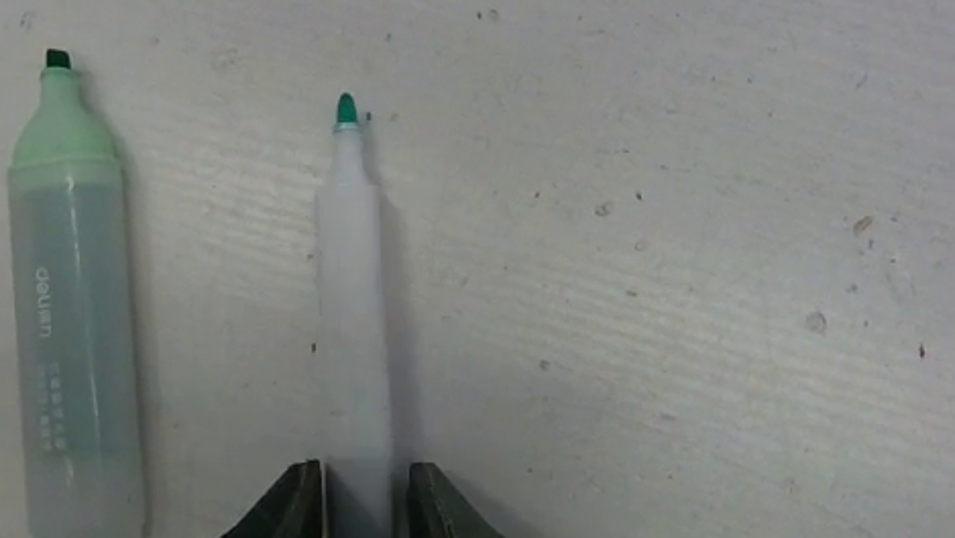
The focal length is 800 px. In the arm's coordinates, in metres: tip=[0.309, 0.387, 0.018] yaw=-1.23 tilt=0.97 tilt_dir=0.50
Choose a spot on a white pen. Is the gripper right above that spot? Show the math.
White pen: at (365, 530)
Going straight down, the gripper lands at: (363, 457)
Error right in the image ≈ 0.001 m
Error up in the image ≈ -0.013 m
Image right, in the arm's axes = (cos(yaw), sin(yaw)) = (cos(-1.23), sin(-1.23)) = (0.334, -0.942)
Image up, in the arm's axes = (-sin(yaw), cos(yaw)) = (0.942, 0.334)
Move = error right × image right + error up × image up = 0.001 × (0.334, -0.942) + (-0.013) × (0.942, 0.334) = (-0.012, -0.005) m
Goal = tip + move = (0.309, 0.387) + (-0.012, -0.005) = (0.297, 0.382) m
Length of the move = √((-0.012)² + (-0.005)²) = 0.013 m
Lined up (within 0.02 m)? 0.013 < 0.02, so yes
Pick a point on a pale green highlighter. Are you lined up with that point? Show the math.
Pale green highlighter: at (84, 490)
Going straight down, the gripper lands at: (363, 457)
Error right in the image ≈ -0.055 m
Error up in the image ≈ -0.007 m
Image right, in the arm's axes = (cos(yaw), sin(yaw)) = (cos(-1.23), sin(-1.23)) = (0.334, -0.942)
Image up, in the arm's axes = (-sin(yaw), cos(yaw)) = (0.942, 0.334)
Move = error right × image right + error up × image up = -0.055 × (0.334, -0.942) + (-0.007) × (0.942, 0.334) = (-0.025, 0.049) m
Goal = tip + move = (0.309, 0.387) + (-0.025, 0.049) = (0.284, 0.436) m
Length of the move = √((-0.025)² + 0.049²) = 0.055 m
Lined up (within 0.02 m)? 0.055 ≥ 0.02, so no
